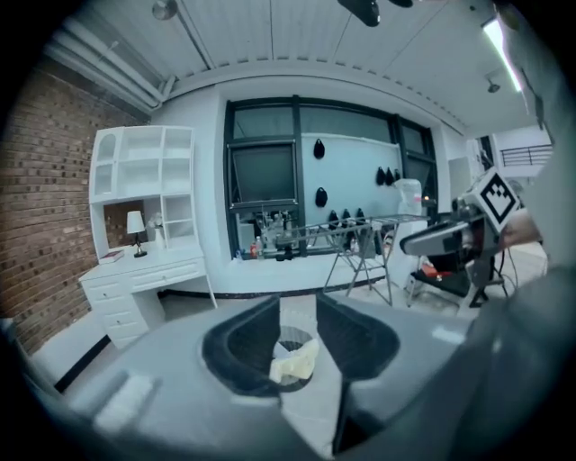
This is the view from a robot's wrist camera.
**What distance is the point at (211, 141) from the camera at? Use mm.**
I'd say 1175 millimetres.

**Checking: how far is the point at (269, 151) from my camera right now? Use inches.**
It's about 63.2 inches away.

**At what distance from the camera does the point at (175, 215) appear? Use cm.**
111.3 centimetres, roughly.

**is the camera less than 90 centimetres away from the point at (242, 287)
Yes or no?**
No.

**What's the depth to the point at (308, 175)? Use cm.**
That's 165.7 centimetres.

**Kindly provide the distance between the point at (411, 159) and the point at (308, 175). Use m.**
roughly 1.835 metres

